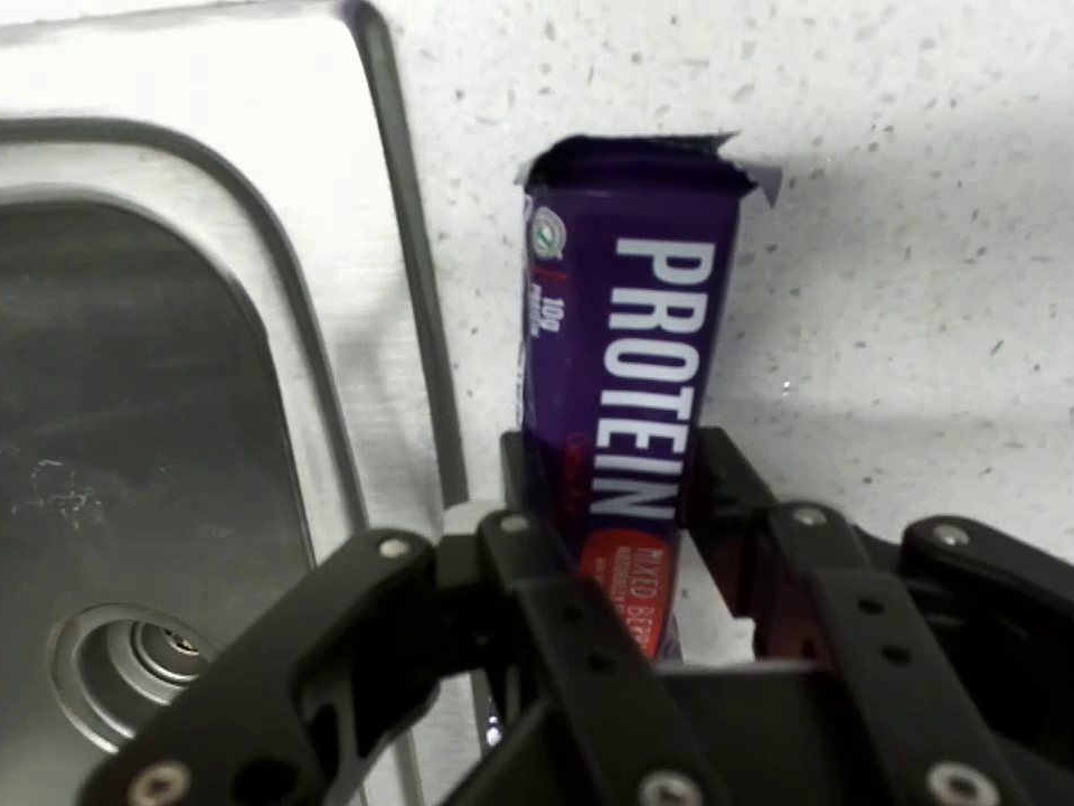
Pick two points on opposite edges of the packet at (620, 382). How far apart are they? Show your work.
Real size ~ 3.3 cm
Endpoints: (522, 363), (703, 399)
Apparent size = sqrt((703 - 522)**2 + (399 - 363)**2) = 185 px
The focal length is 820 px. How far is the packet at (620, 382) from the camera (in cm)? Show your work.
Distance from the camera = focal length * real size / apparent size = 820 * 3.3 / 185 = 14.6 cm
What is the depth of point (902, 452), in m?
0.21
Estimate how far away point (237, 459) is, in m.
0.39
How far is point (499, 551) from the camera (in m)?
0.12
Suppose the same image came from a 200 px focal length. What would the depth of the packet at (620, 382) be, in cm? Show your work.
Distance from the camera = focal length * real size / apparent size = 200 * 3.3 / 185 = 3.6 cm
